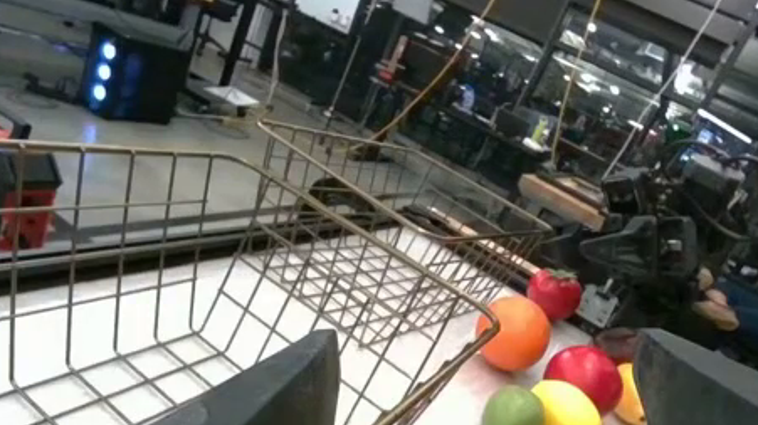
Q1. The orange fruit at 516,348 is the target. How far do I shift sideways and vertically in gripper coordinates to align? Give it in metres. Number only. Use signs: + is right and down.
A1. (+0.06, +0.19)

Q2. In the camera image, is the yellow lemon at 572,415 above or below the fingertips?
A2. Below.

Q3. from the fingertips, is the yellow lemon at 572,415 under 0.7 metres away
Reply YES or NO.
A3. YES.

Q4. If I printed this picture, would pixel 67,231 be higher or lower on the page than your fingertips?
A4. Higher.

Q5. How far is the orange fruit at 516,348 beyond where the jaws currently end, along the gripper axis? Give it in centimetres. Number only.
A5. 35

